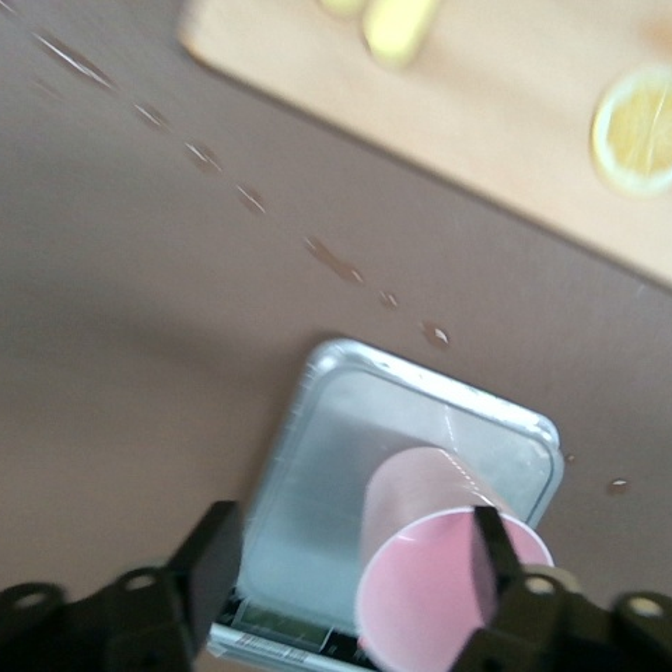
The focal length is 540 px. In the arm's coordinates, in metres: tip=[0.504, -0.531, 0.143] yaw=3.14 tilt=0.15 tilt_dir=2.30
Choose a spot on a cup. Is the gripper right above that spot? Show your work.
Cup: at (417, 595)
Where the gripper would land: (346, 421)
Offset right in the picture: about 0.026 m
Offset up in the picture: about -0.055 m
Picture right, in the arm's axes = (cos(yaw), sin(yaw)) = (cos(3.14), sin(3.14)) = (-1.000, 0.002)
Picture up, in the arm's axes = (-sin(yaw), cos(yaw)) = (-0.002, -1.000)
Move = offset right * picture right + offset up * picture up = 0.026 * (-1.000, 0.002) + (-0.055) * (-0.002, -1.000) = (-0.026, 0.055) m
Target = tip + move = (0.504, -0.531) + (-0.026, 0.055) = (0.478, -0.476) m
Length of the move = sqrt((-0.026)^2 + 0.055^2) = 0.061 m
Lined up (within 0.02 m)? 0.061 >= 0.02, so no
